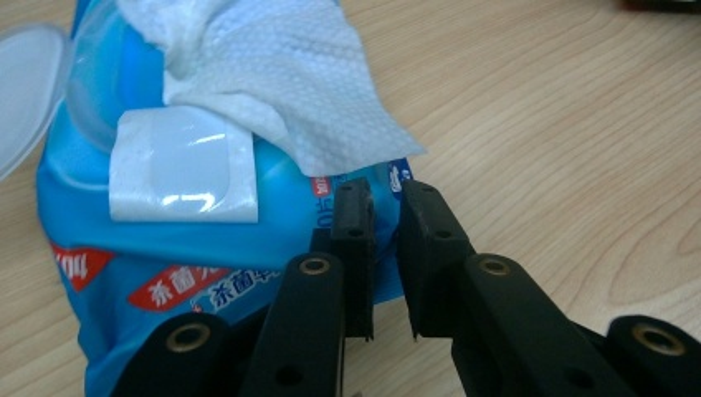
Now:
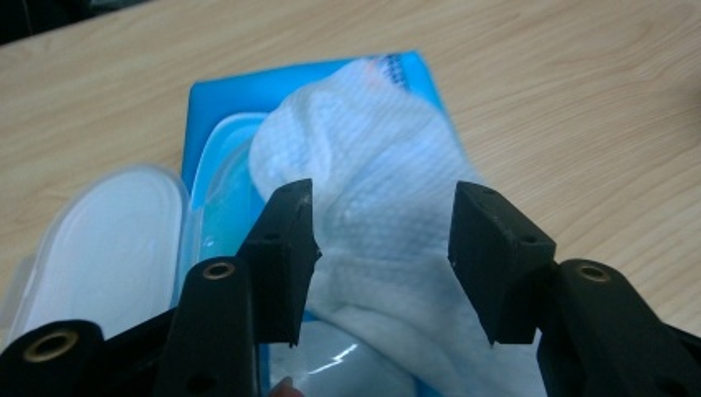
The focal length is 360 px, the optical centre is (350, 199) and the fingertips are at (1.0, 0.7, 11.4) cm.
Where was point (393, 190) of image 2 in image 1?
[259, 19]
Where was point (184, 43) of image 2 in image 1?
out of view
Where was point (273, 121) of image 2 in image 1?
out of view
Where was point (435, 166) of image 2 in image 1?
[300, 2]
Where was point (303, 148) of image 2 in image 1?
out of view
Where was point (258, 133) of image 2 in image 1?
out of view
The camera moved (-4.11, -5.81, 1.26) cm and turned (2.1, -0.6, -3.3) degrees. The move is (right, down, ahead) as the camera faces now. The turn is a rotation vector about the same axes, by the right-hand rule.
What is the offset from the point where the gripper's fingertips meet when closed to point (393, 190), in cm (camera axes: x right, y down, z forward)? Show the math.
Same point in image 1: (259, 19)
Lens distortion: small
Corrected for the turn = (259, 19) rotated by (-2.1, 0.6, 3.3) degrees = (274, 31)
Shift in y = 31 − 190 = -159 px
Pixels from centre = 31 − 199 = -168 px
Depth = (focal length × move down − pixels from centre × move ahead) / shift = (360 × (-5.81) − (-168) × 1.26) / (-159) = (-2091.6 − (-211.68)) / (-159) = -1879.92 / (-159) = 11.8 cm
Right of the camera = (x − centre x) × depth / focal length = (393 − 350) × 11.8 / 360 = 1.4 cm
Down from the camera = (y − centre y) × depth / focal length = (190 − 199) × 11.8 / 360 = -0.3 cm
Offset = (right, down, depth) − fingertips = (1.4, -0.3, 11.8) − (1.0, 0.7, 11.4) = (0.4, -1.0, 0.4) cm
Between the fingers? maybe
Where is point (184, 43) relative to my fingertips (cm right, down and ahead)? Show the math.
Same point in image 1: out of view, so can't triangulate
Depth by eye ≈ 29.3 cm
Right of the camera ≈ -13.7 cm
Down from the camera ≈ -12.7 cm
Offset = (right, down, depth) − fingertips = (-13.7, -12.7, 29.3) − (1.0, 0.7, 11.4) = (-14.7, -13.4, 17.9) cm
Between the fingers? no
